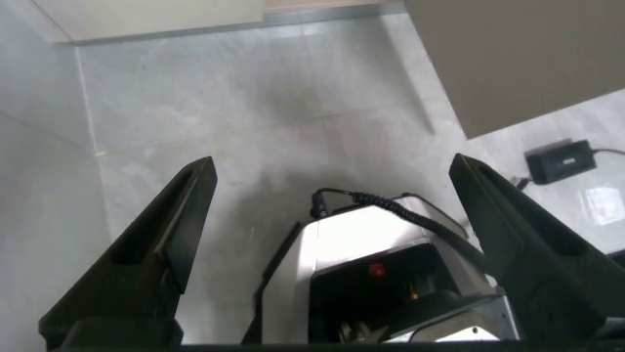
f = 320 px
distance camera the spot at (171, 161)
[centimetres]
=> The depth is 72.4 cm.
What's the depth to the spot at (216, 248)? [centimetres]
=> About 74.7 cm.
Which one is closer up, the spot at (133, 192) or the spot at (336, 77)?
=> Looks like the spot at (133, 192).
Looking at this photo, what's the depth of the spot at (206, 298)? [centimetres]
=> Its depth is about 73.9 cm.
